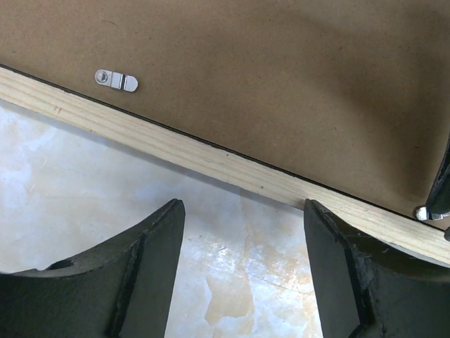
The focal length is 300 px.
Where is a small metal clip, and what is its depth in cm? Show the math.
Location: (110, 79)
Endpoints: (95, 75), (138, 85)
Size in pixels = √((138 − 95)² + (85 − 75)²) = 44 px
Actual size ≈ 2.3 cm
Distance from the camera = focal length × actual size / size in pixels = 300 × 2.3 / 44 = 15.7 cm
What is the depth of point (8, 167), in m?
0.171
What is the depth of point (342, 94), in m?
0.152
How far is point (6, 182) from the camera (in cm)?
17.3
